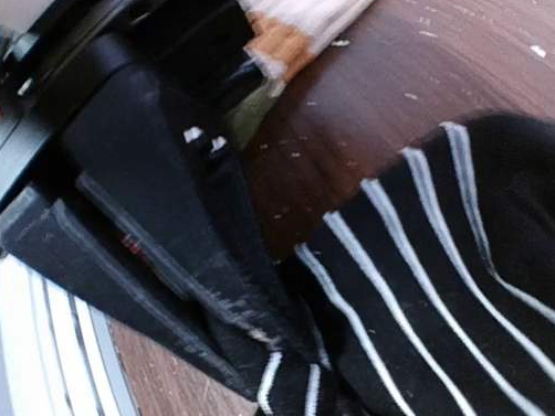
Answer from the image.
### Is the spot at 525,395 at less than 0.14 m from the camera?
yes

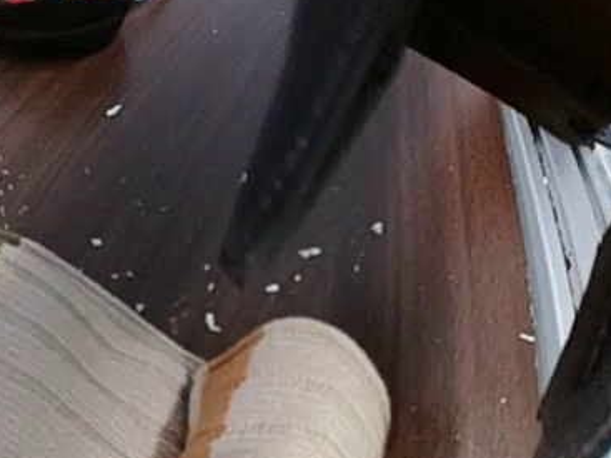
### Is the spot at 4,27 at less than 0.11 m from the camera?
no

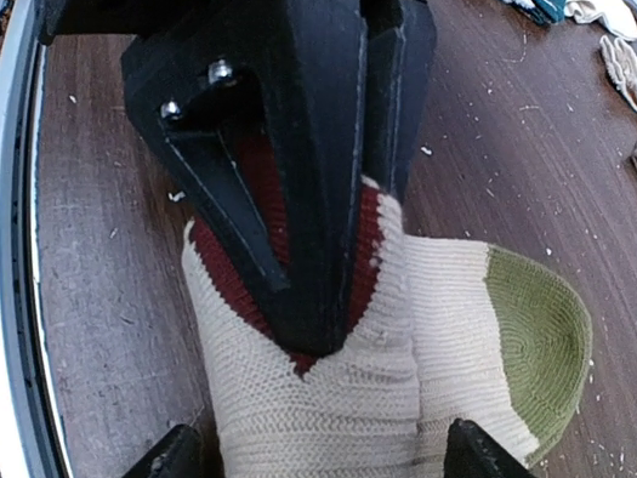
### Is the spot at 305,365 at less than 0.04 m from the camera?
no

